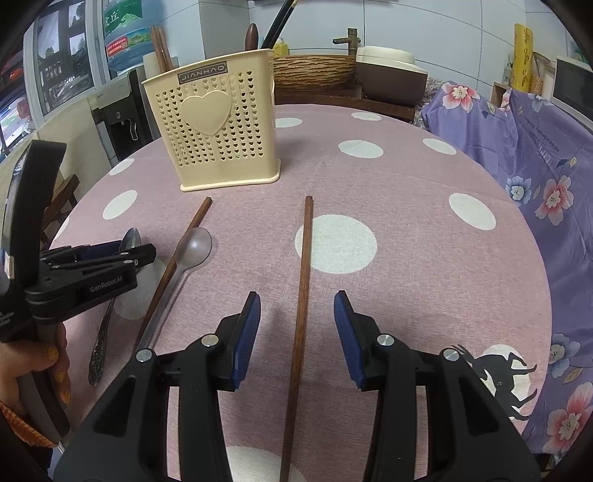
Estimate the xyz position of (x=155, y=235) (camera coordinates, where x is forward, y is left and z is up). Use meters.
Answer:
(0.217, 0.157, 0.005)

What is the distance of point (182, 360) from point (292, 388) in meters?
0.081

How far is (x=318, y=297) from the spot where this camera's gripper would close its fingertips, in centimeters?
3.5

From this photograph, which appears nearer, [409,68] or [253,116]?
[253,116]

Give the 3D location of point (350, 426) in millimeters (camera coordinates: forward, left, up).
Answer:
(96, -31, -109)

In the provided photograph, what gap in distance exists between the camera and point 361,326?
0.090 meters

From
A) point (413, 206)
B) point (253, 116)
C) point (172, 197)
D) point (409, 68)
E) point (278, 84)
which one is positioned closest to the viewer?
point (253, 116)

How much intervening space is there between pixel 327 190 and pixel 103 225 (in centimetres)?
31.3

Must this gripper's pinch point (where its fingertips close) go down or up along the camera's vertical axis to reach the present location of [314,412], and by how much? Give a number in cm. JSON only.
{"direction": "down", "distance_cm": 6.5}

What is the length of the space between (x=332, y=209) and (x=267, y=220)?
0.216ft

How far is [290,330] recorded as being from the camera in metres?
0.144

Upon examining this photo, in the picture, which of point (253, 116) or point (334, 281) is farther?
point (253, 116)

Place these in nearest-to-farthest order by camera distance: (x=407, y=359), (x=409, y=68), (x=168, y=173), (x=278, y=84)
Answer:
(x=407, y=359), (x=168, y=173), (x=409, y=68), (x=278, y=84)

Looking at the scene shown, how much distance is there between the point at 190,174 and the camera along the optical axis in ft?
0.838

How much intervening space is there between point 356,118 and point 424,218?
33.1cm

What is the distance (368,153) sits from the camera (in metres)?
0.315

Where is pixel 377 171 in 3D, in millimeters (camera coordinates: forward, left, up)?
(277, -105, 89)

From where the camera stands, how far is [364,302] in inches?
6.11

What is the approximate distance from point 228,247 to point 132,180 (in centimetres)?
28.6

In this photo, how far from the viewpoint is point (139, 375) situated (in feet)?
0.170

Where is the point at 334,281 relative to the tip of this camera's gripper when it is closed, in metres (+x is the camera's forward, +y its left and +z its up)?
(0.040, -0.027, 0.004)

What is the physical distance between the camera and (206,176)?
0.259 meters

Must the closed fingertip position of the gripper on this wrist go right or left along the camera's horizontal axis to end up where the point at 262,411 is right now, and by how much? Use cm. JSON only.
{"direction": "left", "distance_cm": 2.2}

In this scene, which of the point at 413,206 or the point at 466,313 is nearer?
the point at 466,313

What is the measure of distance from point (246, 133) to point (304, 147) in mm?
135

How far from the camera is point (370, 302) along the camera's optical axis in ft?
0.507

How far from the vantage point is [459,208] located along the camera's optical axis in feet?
0.728
